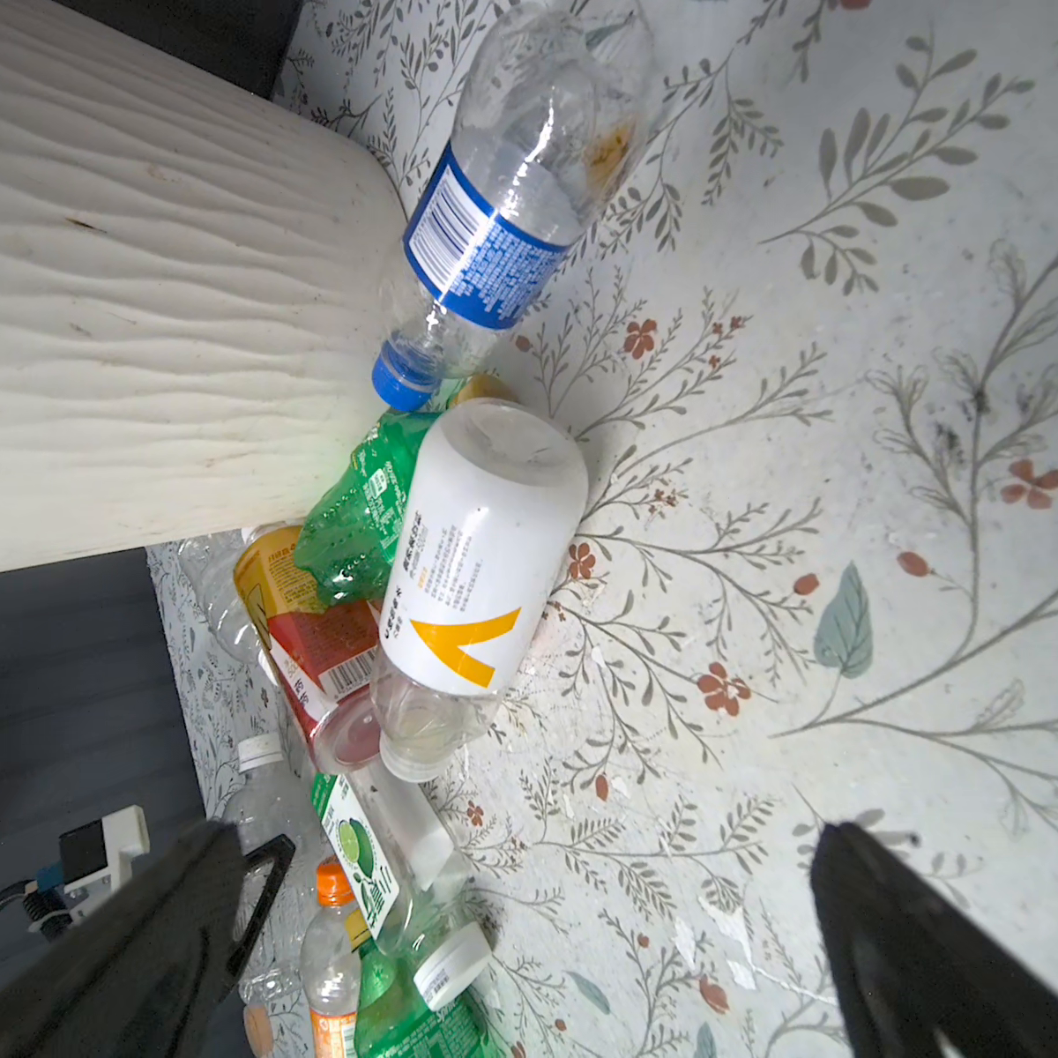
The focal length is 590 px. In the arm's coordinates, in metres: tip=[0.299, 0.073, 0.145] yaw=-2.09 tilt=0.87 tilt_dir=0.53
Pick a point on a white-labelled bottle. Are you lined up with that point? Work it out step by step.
White-labelled bottle: at (478, 558)
Going straight down, the gripper lands at: (829, 659)
Gap right in the image ≈ -0.097 m
Gap up in the image ≈ 0.027 m
Image right, in the arm's axes = (cos(yaw), sin(yaw)) = (cos(-2.09), sin(-2.09)) = (-0.496, -0.868)
Image up, in the arm's axes = (-sin(yaw), cos(yaw)) = (0.868, -0.496)
Move = gap right × image right + gap up × image up = -0.097 × (-0.496, -0.868) + 0.027 × (0.868, -0.496) = (0.072, 0.071) m
New position = tip + move = (0.299, 0.073) + (0.072, 0.071) = (0.371, 0.144) m
Distance to move = √(0.072² + 0.071²) = 0.101 m
Lined up (within 0.02 m)? 0.101 ≥ 0.02, so no
